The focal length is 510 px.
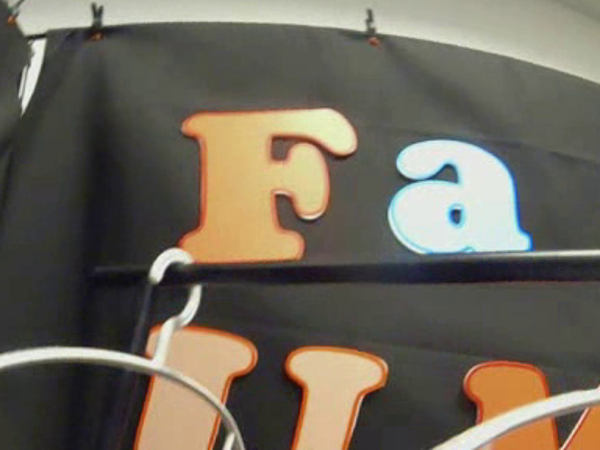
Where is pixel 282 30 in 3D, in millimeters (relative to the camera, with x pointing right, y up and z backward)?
(4, 409, -896)

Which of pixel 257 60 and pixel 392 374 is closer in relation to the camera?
pixel 392 374

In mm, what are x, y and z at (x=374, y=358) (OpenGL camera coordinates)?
(115, -199, -681)

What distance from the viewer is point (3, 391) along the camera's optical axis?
0.62 meters

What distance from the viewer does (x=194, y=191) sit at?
0.76 m

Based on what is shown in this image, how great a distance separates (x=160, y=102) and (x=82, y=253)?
1.069 feet

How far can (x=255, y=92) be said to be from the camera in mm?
828

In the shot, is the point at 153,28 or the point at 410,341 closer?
the point at 410,341

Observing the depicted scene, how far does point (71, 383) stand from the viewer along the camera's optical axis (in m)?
0.67

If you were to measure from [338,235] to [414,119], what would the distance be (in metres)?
0.27

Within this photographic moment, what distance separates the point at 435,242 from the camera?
2.424 ft

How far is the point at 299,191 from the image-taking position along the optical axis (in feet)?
2.50

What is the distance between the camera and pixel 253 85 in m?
0.83

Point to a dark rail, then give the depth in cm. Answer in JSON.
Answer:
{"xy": [450, 266], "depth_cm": 27.9}

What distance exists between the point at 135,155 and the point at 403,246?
17.66 inches

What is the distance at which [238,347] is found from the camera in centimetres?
66.9

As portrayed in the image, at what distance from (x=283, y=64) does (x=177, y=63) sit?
190mm
